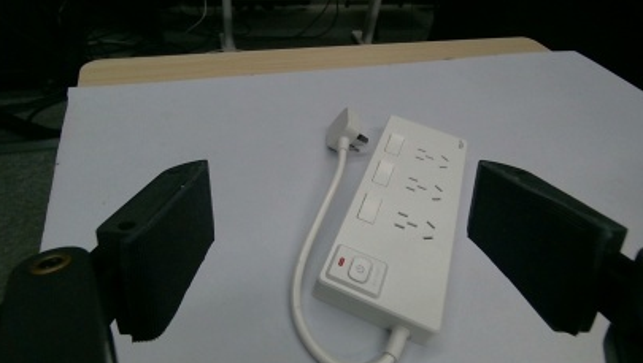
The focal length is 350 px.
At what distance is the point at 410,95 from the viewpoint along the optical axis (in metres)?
0.448

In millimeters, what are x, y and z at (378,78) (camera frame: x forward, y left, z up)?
(465, -77, 140)

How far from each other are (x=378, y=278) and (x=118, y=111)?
12.04 inches

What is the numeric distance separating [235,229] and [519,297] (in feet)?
0.762

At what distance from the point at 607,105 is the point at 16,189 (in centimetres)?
143.2

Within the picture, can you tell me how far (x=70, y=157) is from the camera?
302 mm

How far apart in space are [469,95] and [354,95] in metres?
0.164

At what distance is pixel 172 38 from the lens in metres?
1.637

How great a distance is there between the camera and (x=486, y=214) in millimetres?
99

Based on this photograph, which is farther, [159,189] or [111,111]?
[111,111]

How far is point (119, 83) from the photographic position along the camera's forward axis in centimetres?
41.3

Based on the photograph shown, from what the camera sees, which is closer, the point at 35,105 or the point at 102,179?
the point at 102,179

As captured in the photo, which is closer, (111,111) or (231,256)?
(231,256)

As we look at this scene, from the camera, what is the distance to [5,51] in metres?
1.207

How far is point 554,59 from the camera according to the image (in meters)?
0.590

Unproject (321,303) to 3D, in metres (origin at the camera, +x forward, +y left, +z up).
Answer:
(0.248, 0.000, -0.088)

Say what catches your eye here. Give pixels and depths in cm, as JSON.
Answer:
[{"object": "plug", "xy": [348, 133], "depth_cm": 33.5}, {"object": "power button", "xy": [356, 268], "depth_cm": 24.0}, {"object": "power strip", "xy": [396, 217], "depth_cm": 27.8}]

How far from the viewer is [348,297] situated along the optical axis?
233mm
